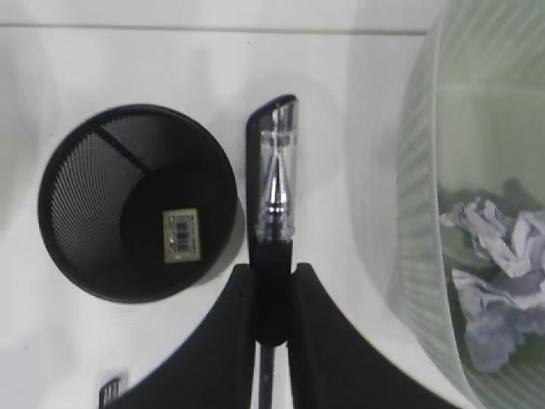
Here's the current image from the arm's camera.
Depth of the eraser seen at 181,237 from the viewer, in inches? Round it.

The camera is separated from the eraser seen at 181,237 by 10 inches.

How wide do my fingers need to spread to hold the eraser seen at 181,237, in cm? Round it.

To grasp the eraser seen at 181,237, the gripper must open about 2 centimeters.

